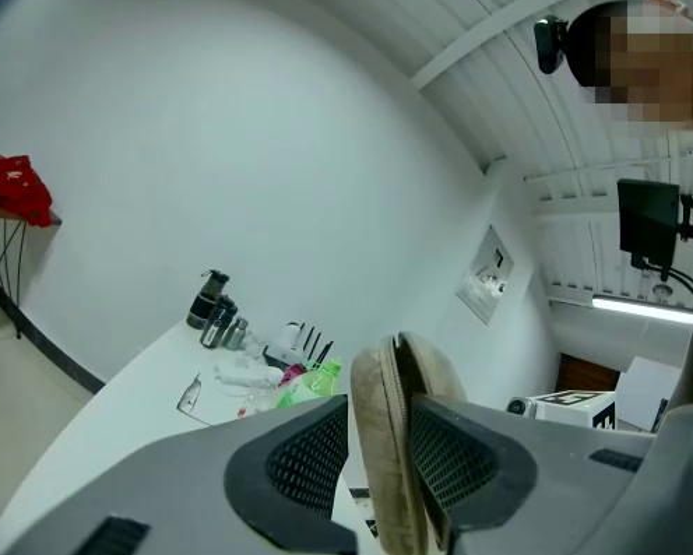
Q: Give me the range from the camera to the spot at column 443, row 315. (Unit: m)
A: 1.151
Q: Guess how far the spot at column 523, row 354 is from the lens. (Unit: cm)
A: 205.0
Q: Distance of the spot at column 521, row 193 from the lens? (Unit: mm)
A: 1390
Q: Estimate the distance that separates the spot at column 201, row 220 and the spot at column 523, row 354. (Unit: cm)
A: 339.6
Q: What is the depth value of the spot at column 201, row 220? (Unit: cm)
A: 90.5
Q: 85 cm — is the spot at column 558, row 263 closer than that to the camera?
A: No.
